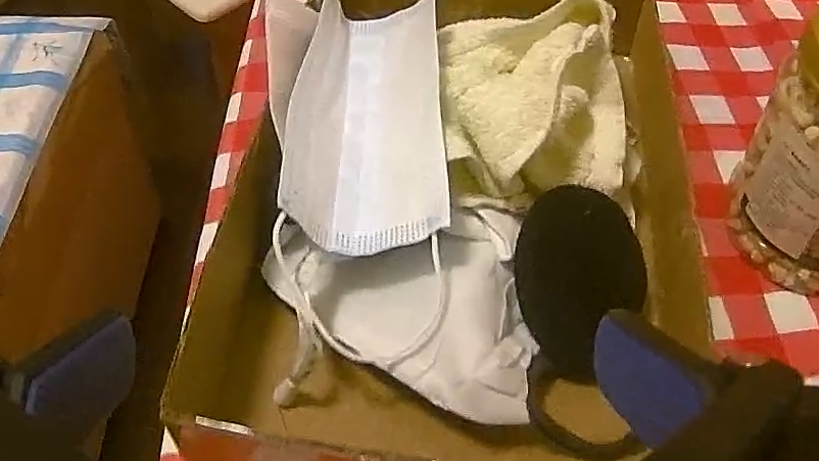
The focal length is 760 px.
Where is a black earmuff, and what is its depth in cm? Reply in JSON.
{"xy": [576, 269], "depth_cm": 33.2}
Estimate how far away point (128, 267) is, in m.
1.159
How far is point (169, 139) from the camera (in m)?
1.488
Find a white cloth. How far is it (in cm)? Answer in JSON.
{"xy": [418, 315], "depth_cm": 32.4}
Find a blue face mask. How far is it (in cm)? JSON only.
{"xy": [367, 131], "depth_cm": 37.7}
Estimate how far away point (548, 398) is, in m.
0.330
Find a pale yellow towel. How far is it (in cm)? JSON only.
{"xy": [530, 100], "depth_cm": 34.6}
